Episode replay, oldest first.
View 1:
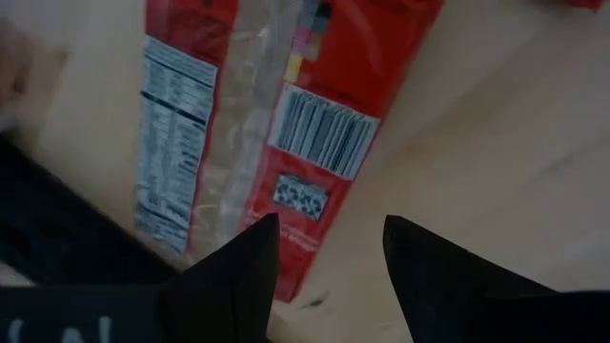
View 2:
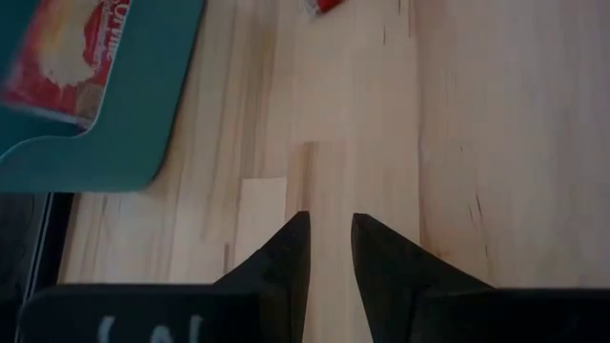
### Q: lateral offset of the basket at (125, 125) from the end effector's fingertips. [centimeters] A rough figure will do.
16 to the left

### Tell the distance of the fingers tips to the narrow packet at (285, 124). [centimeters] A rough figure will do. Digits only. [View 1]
4

